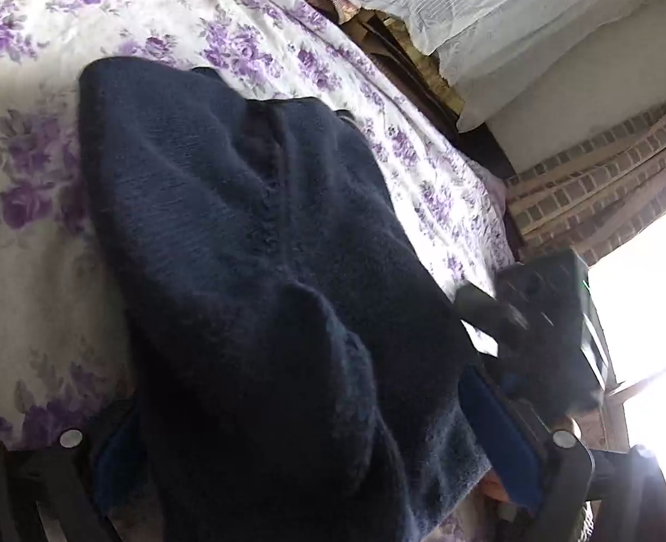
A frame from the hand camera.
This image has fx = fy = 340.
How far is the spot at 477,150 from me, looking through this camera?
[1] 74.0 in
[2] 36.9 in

2

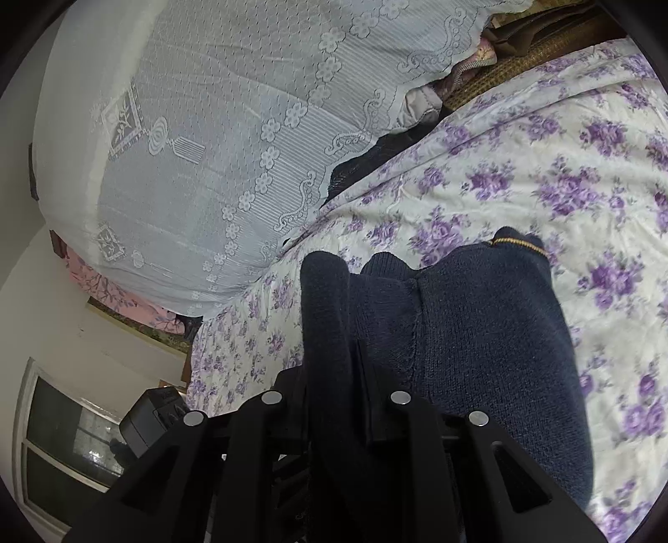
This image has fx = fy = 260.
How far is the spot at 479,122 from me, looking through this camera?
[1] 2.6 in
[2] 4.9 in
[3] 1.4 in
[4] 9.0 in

4

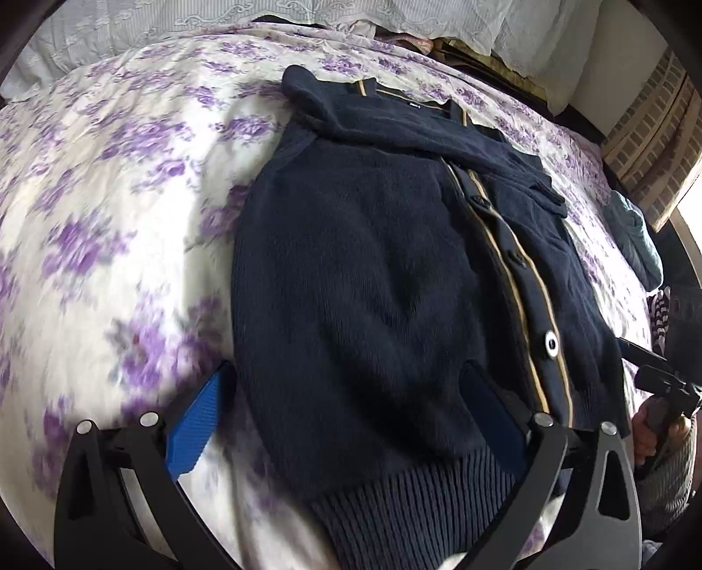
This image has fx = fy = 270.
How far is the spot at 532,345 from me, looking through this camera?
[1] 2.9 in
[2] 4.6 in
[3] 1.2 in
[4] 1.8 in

2

